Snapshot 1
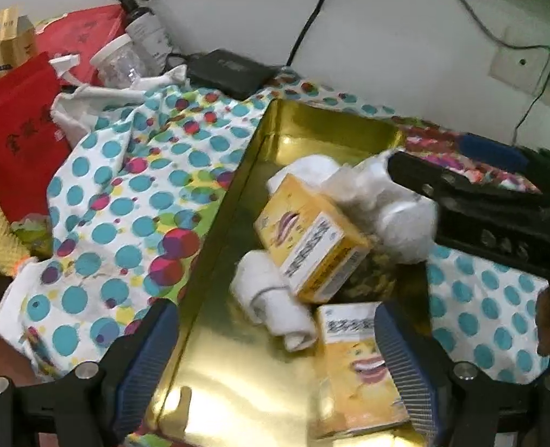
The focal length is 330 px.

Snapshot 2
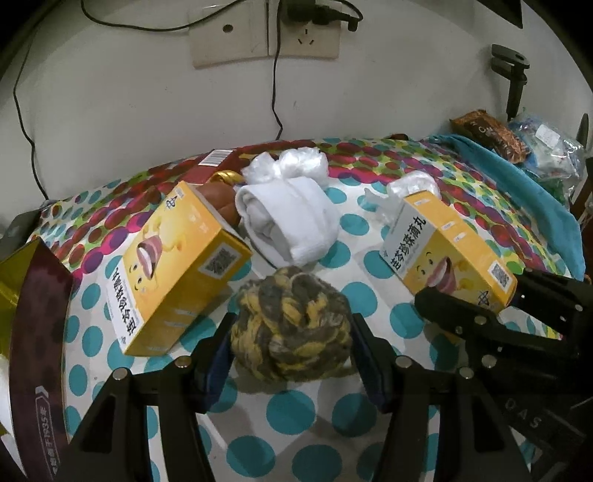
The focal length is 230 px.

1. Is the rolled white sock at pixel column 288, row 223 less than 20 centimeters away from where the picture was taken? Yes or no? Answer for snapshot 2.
Yes
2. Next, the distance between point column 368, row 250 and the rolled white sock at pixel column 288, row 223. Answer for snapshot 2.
6.9 centimeters
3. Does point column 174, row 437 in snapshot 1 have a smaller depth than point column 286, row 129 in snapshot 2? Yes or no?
Yes
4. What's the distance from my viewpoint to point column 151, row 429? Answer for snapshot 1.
17.4 centimeters
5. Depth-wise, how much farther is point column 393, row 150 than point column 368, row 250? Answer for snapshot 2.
11.0 centimeters
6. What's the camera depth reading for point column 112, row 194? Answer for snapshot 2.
21.6 centimeters
